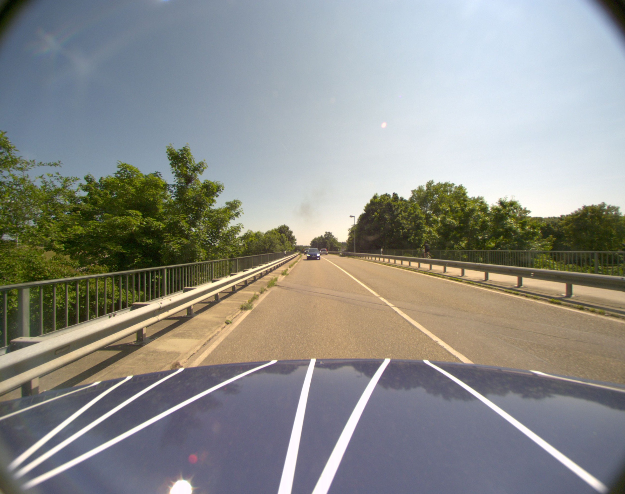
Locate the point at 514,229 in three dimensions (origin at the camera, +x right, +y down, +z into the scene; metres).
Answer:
(16.14, -1.62, 17.63)

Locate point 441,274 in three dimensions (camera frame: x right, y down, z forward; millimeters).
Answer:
(6330, 1234, 10841)

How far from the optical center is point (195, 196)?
11.4 meters

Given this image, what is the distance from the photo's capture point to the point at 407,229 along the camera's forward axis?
36.4 meters

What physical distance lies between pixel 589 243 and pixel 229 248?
71.4 m

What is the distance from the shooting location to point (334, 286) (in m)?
8.87

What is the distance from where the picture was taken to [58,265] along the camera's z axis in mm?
6316

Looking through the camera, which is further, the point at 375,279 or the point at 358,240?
the point at 358,240

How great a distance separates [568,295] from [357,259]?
66.6 feet

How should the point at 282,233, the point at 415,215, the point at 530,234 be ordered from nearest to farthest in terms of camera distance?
the point at 530,234, the point at 415,215, the point at 282,233

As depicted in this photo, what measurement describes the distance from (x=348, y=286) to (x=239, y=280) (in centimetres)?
429

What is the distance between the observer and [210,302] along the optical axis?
4.98 meters

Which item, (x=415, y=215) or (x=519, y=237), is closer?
(x=519, y=237)

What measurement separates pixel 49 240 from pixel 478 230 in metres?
24.6

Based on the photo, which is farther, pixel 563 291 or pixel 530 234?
pixel 530 234

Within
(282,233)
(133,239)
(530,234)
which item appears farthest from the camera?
(282,233)

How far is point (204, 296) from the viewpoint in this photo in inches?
183

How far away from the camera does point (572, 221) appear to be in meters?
46.5

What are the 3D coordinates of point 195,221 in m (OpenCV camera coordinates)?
(-5.32, -1.26, 9.89)

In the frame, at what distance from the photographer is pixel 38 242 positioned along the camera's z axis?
3.47m

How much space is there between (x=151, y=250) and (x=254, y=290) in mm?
4207

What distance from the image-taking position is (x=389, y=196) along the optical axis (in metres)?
41.3

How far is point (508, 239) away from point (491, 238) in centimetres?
332
